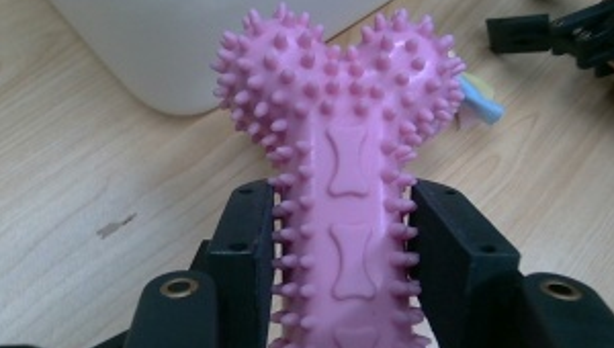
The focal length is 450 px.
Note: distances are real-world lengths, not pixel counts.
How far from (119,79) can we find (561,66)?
0.294 meters

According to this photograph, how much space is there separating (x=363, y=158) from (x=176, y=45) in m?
0.130

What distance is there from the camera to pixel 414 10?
1.033 ft

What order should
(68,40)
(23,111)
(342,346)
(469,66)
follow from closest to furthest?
1. (342,346)
2. (23,111)
3. (68,40)
4. (469,66)

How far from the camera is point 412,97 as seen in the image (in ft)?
0.297

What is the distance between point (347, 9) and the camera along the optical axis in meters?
0.269

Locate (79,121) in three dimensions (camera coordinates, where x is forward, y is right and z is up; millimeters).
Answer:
(233, -121, 27)

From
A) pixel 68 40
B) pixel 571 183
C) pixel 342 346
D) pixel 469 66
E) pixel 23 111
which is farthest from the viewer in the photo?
pixel 469 66

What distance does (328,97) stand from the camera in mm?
89

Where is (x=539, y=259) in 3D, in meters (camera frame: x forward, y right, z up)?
(0.254, 0.133, -0.049)

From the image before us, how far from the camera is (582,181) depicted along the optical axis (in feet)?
0.928

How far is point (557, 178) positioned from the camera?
0.279 metres

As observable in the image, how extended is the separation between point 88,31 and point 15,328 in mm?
141

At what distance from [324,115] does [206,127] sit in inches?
6.70

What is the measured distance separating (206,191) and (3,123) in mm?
109

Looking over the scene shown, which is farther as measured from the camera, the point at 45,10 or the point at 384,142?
the point at 45,10

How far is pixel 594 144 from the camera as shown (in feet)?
0.975

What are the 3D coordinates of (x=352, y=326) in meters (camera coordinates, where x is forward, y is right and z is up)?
(0.074, 0.008, -0.026)

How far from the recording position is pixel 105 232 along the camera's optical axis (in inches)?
8.38

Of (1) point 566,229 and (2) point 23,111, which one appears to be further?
(1) point 566,229

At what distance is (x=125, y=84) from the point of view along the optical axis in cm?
22.4

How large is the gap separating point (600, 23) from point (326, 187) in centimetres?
25.0
